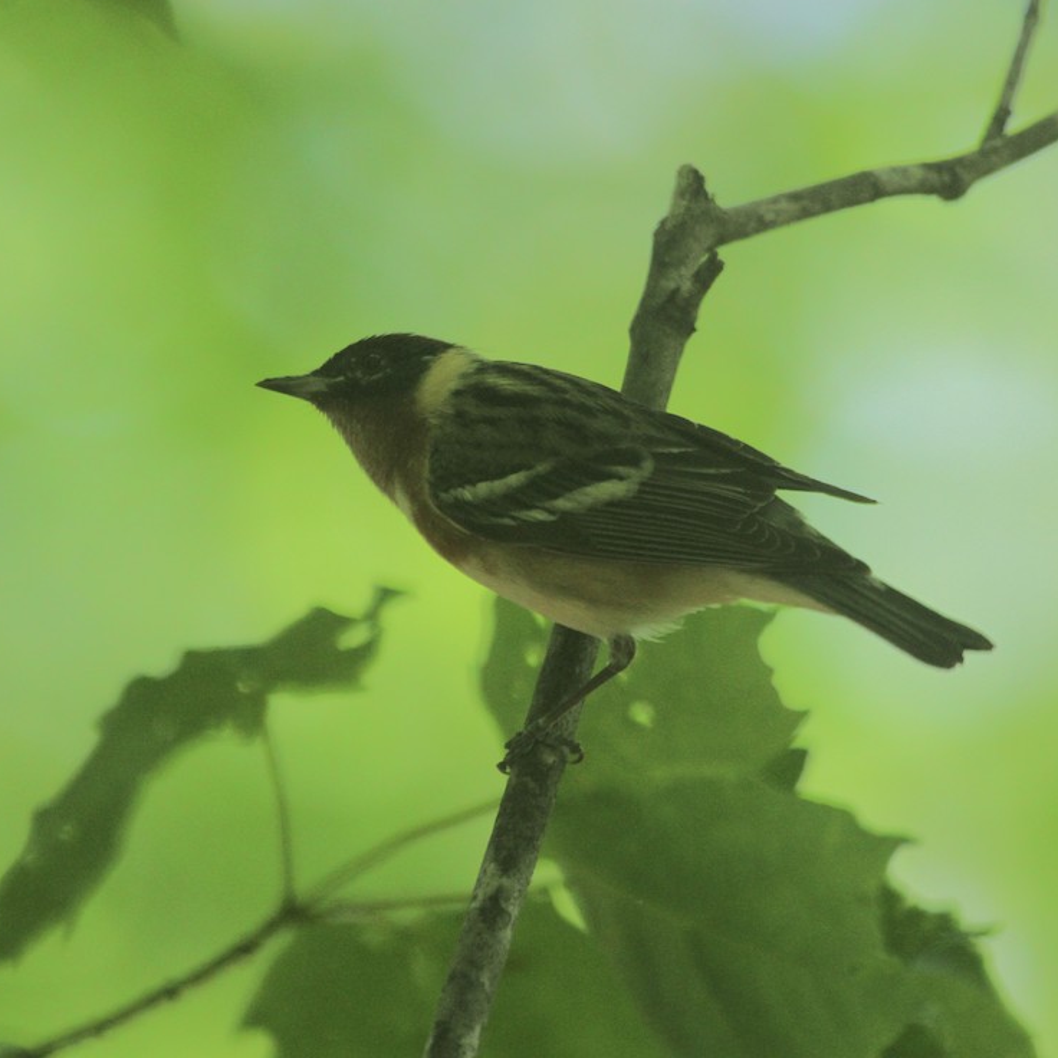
<question>Give the depth of the small songbird relative to the camera.</question>
<answer>Approx. 0.382 meters</answer>
<question>Pick the farther one: the spot at (305, 288) or the spot at (732, 712).</question>
<answer>The spot at (305, 288)</answer>
<question>What distance is the spot at (121, 728) from the camera at?</question>
<answer>Approx. 0.273 meters</answer>
<question>Could you tell me how far apart the spot at (804, 864) and the small songbird at pixel (594, 496) really are?</question>
<answer>Approx. 0.122 meters</answer>
<question>Using depth, how far is the spot at (732, 712) from the spot at (305, 288)?</question>
<answer>Approx. 0.175 meters</answer>
<question>Need depth of the spot at (804, 864) from the camera.</question>
<answer>Approx. 0.270 meters</answer>
